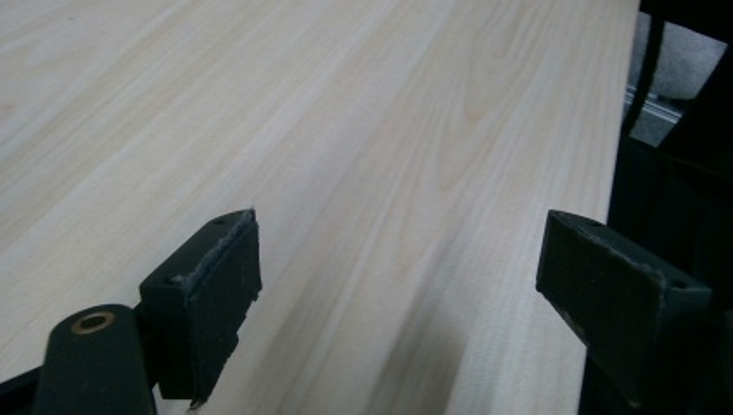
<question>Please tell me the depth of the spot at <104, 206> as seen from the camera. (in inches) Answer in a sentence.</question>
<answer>The distance between the lens and the spot at <104, 206> is 5.3 inches.</answer>
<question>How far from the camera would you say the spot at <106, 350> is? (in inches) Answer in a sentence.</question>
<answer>Along the camera's viewing axis, the spot at <106, 350> is 2.1 inches out.</answer>
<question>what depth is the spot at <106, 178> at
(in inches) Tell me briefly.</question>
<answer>The depth at the spot at <106, 178> is 5.5 inches.</answer>
